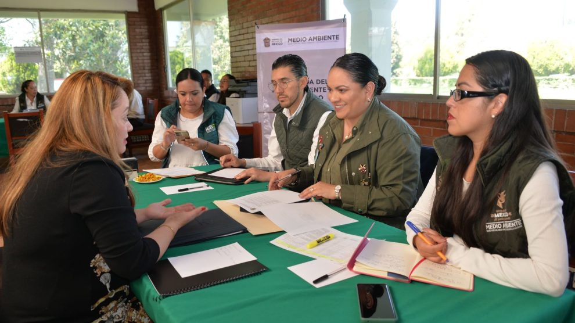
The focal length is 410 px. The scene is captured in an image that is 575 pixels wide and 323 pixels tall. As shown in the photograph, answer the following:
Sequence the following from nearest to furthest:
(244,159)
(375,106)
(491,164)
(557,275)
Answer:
1. (557,275)
2. (491,164)
3. (375,106)
4. (244,159)

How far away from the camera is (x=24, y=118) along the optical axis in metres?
5.50

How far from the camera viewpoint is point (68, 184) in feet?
3.62

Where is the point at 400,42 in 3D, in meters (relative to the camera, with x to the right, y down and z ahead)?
(1.11, -1.17, 4.07)

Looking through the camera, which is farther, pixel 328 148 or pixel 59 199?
pixel 328 148

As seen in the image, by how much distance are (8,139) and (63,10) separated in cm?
447

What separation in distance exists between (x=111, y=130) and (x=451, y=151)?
111 cm

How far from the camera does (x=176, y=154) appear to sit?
301cm

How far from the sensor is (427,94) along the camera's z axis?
380cm

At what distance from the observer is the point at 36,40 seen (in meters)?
8.52

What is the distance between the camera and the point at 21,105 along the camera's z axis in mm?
7535

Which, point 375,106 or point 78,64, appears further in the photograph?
point 78,64

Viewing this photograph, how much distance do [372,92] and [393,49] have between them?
7.85ft

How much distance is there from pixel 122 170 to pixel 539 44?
3053mm

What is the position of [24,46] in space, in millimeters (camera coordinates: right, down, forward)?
(-5333, -2328, 8391)

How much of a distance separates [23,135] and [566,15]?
6.11 meters

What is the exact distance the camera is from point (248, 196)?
189cm

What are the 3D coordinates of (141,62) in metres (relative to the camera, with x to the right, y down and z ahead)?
(-3.39, -2.30, 9.59)

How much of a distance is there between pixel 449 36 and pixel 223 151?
2.21m

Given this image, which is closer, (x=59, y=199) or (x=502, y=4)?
(x=59, y=199)

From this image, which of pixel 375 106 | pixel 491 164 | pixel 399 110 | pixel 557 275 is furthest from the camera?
pixel 399 110

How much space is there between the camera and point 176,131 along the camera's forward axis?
2721 mm

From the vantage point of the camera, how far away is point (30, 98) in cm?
754
